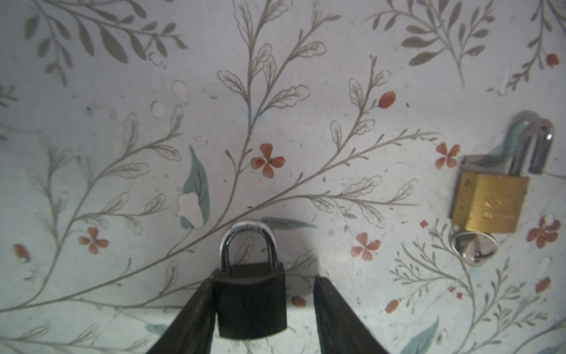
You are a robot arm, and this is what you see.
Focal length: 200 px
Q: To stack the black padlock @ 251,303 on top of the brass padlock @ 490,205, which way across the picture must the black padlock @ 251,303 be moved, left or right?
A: right
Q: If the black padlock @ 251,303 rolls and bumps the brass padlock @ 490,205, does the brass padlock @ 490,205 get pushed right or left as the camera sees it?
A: right
